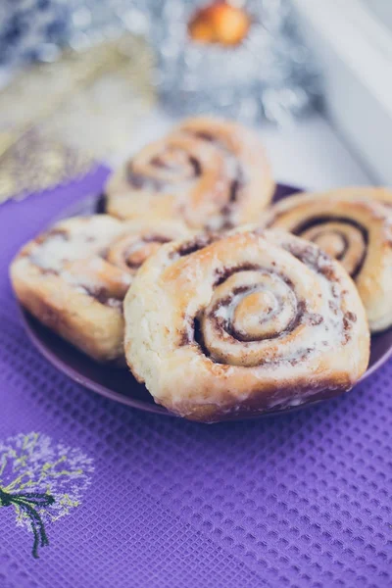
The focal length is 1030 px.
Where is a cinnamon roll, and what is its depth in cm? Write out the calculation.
Position in the image: (244, 325)
Edges: (126, 327), (366, 323)
Size in pixels = sqrt((366 - 126)^2 + (327 - 323)^2) = 240 px
Real size: about 9.0 cm
Distance = focal length * real size / size in pixels = 1030 * 9.0 / 240 = 38.6 cm
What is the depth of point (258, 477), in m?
0.39
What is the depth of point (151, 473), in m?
0.39
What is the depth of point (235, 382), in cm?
36.9
